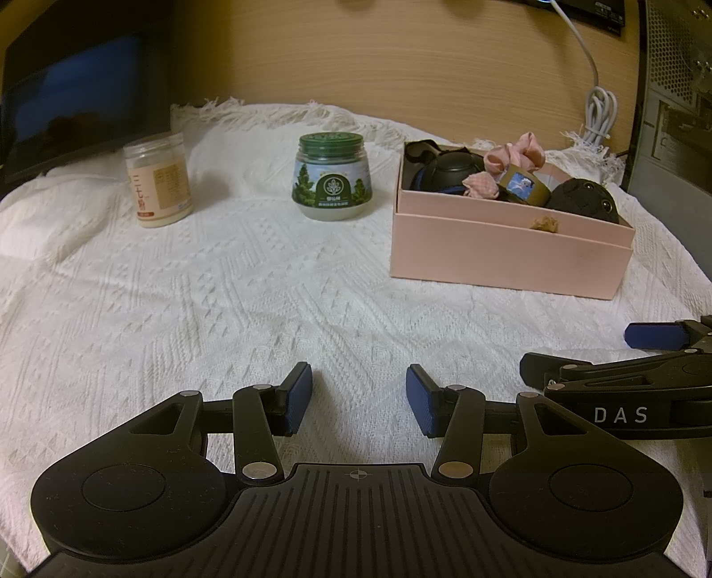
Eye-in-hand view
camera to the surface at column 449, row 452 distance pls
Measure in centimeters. 6.6 cm.
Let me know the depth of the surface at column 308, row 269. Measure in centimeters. 25.8 cm.
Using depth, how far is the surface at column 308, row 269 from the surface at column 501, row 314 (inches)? 5.9 in.
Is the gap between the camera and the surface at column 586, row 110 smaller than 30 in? Yes.
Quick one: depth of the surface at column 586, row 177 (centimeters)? 35.6 cm.
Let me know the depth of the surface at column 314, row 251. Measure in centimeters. 28.1 cm.
